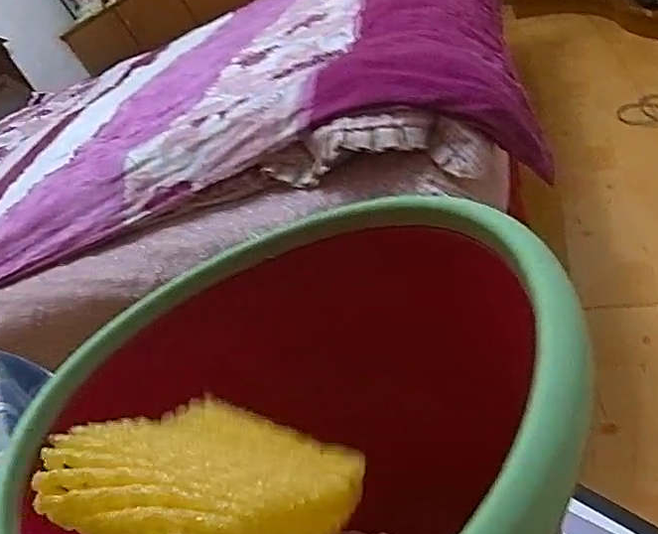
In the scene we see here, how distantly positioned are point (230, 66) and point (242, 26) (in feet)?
1.864

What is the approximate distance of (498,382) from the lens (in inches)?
10.97

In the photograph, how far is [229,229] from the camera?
683 mm

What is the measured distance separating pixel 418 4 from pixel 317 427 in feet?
2.497

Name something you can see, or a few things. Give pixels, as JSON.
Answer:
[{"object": "yellow foam net", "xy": [199, 494]}]

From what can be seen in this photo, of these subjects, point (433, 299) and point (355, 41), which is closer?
point (433, 299)

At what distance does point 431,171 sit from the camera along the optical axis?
0.590 m

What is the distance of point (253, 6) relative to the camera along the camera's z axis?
1929 millimetres

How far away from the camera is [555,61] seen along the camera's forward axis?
6.612 feet

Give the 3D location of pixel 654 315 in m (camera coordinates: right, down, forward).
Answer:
(0.563, 0.043, 0.943)

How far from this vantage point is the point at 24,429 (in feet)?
0.824

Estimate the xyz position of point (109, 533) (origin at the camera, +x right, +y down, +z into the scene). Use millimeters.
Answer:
(-48, 59, 120)

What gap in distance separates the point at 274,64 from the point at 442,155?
0.531 metres

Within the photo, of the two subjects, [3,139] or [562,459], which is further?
[3,139]

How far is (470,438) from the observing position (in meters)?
0.321

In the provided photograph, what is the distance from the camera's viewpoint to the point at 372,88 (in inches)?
23.66

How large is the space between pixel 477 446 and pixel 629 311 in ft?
2.583

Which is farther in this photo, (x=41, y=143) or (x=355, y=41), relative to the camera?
(x=41, y=143)
